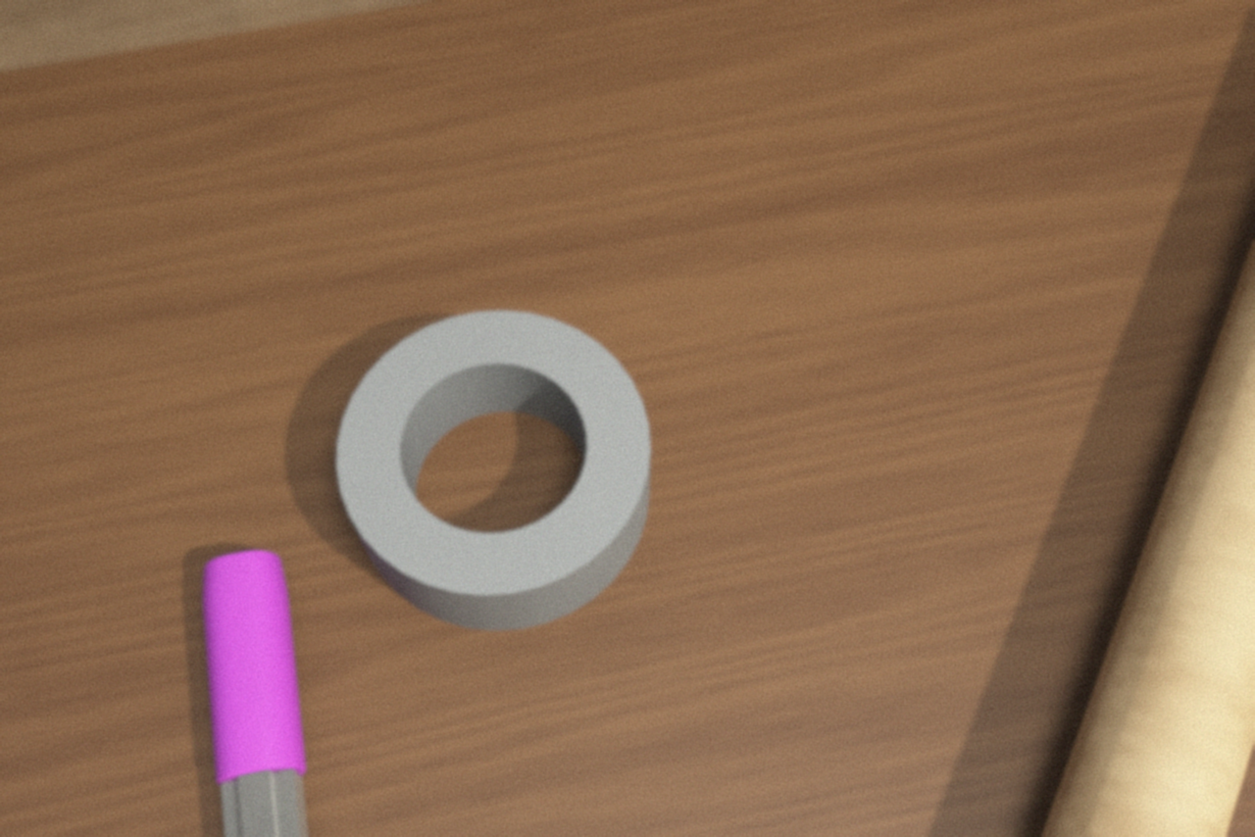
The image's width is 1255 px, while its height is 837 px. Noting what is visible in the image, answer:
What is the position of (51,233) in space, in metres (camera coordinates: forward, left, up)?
(0.284, 0.116, 0.037)

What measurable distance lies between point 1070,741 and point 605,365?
0.101m

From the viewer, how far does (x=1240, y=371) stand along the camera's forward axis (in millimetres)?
244

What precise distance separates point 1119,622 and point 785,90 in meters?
0.131

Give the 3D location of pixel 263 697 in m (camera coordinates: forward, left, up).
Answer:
(0.230, 0.059, -0.045)

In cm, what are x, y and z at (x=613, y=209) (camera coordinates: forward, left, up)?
(28.6, 0.3, 4.2)

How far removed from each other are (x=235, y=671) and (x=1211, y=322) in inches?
7.53

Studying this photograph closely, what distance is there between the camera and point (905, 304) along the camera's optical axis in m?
0.276

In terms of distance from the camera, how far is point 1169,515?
0.237 meters

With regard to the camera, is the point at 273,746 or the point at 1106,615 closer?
the point at 273,746

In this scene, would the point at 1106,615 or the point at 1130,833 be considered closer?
the point at 1130,833

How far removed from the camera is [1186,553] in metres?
0.228

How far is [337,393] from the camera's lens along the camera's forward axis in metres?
0.268

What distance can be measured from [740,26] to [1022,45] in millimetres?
60

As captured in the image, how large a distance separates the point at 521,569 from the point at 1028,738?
0.295ft

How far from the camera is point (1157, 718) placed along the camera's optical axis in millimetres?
215

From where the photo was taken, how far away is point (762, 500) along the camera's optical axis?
0.846ft

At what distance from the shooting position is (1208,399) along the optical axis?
0.247 m

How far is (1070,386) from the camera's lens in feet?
0.878

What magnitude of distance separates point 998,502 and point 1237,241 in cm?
7.8
